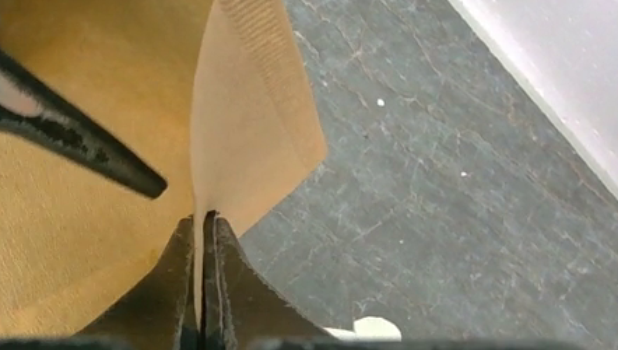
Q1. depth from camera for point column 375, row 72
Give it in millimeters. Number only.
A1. 597

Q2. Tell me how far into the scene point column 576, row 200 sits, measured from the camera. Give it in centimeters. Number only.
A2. 59.7

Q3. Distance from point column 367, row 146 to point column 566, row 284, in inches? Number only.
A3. 8.0

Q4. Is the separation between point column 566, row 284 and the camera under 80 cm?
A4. yes

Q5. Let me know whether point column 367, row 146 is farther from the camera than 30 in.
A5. no

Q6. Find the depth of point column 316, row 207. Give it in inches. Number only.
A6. 20.3

